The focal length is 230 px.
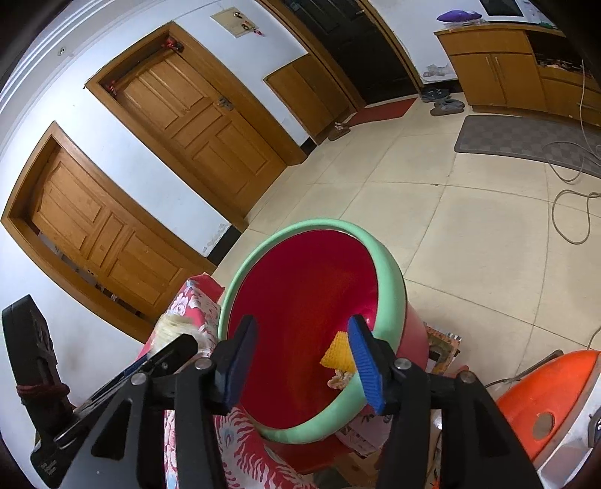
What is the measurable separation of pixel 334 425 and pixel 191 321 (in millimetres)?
272

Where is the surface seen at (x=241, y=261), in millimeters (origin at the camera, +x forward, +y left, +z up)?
(1627, 429, -1)

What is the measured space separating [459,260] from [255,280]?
67.0 cm

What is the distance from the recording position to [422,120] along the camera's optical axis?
4.140 feet

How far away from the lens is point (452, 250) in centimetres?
67.4

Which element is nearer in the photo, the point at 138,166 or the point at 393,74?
the point at 138,166

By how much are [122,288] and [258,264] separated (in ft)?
6.98

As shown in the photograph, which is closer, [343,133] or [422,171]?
[422,171]

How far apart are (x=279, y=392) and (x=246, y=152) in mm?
2157

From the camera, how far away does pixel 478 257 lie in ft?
1.94

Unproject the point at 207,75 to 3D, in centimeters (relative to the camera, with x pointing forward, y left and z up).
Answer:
(149.0, 87.0, 172.1)

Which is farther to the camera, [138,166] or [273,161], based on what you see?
[273,161]

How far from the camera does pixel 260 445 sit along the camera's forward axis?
0.14 m

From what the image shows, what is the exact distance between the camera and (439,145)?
1.01m

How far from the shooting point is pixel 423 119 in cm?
125.5

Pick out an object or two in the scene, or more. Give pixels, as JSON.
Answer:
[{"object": "yellow foam net", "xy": [338, 354]}]

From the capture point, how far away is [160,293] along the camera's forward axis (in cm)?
188.0

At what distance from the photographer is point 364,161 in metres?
1.39
